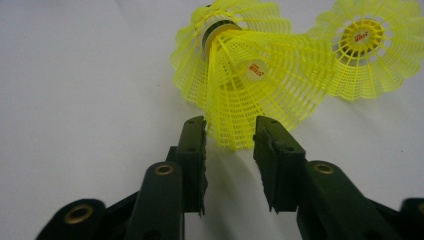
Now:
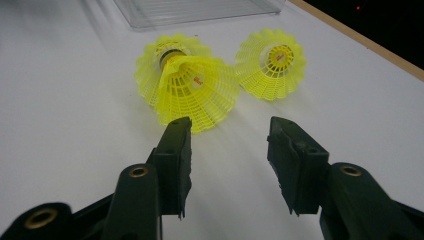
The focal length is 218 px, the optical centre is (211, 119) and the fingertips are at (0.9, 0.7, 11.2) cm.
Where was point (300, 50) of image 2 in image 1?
[419, 27]
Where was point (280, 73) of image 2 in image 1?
[360, 60]
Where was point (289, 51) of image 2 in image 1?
[381, 28]
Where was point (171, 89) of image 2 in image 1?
[218, 79]
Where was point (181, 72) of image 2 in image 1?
[232, 55]
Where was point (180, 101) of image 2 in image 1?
[230, 98]
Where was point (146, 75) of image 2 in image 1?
[184, 57]
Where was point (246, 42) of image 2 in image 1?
[326, 13]
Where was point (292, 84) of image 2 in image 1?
[389, 79]
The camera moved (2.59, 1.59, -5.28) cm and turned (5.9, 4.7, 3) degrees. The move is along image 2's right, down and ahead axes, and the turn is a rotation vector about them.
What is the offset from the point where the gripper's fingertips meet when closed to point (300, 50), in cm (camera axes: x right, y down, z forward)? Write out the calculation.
Match in image 1: (419, 27)
Lens distortion: small
Corrected for the turn = (419, 27) rotated by (-5.9, -4.7, -3) degrees = (377, 49)
Disparity in x = 377 - 300 = 77 px
Pixels from centre = 377 - 211 = 166 px
Depth = (focal length * move right - pixels from centre * move ahead) / disparity = (218 * 2.59 - 166 * (-5.28)) / 77 = (564.62 - (-876.48)) / 77 = 1441.1 / 77 = 18.7 cm
Right of the camera = (x - centre x) * depth / focal length = (300 - 211) * 18.7 / 218 = 7.6 cm
Down from the camera = (y - centre y) * depth / focal length = (50 - 119) * 18.7 / 218 = -5.9 cm
From the fingertips = (right, down, depth) - fingertips = (7.6, -5.9, 18.7) - (0.9, 0.7, 11.2) = (6.7, -6.6, 7.5) cm
Between the fingers? no
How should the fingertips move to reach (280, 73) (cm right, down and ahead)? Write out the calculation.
Match in image 1: (360, 60)
Lens distortion: small
Corrected for the turn = (360, 60) rotated by (-5.9, -4.7, -3) degrees = (330, 79)
Disparity in x = 330 - 280 = 50 px
Pixels from centre = 330 - 211 = 119 px
Depth = (focal length * move right - pixels from centre * move ahead) / disparity = (218 * 2.59 - 119 * (-5.28)) / 50 = (564.62 - (-628.32)) / 50 = 1192.94 / 50 = 23.9 cm
Right of the camera = (x - centre x) * depth / focal length = (280 - 211) * 23.9 / 218 = 7.6 cm
Down from the camera = (y - centre y) * depth / focal length = (73 - 119) * 23.9 / 218 = -5.0 cm
From the fingertips = (right, down, depth) - fingertips = (7.6, -5.0, 23.9) - (0.9, 0.7, 11.2) = (6.7, -5.7, 12.7) cm
Between the fingers? no
